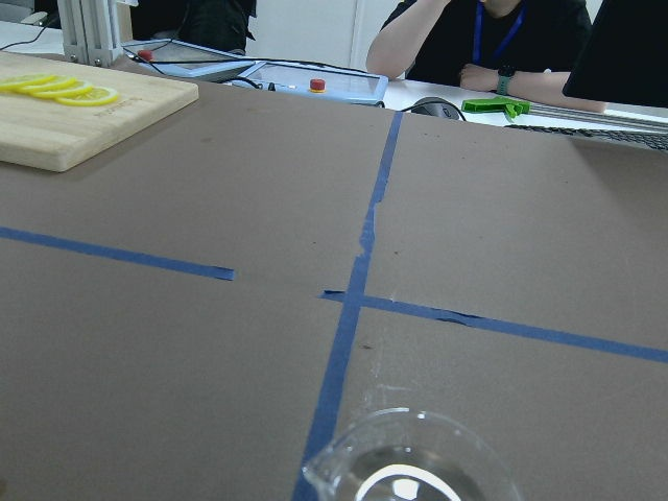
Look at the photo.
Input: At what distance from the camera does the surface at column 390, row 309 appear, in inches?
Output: ~10.7 inches
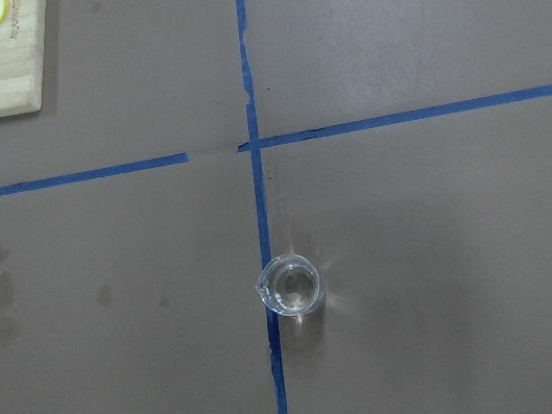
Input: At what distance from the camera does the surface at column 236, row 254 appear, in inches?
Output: ~18.4 inches
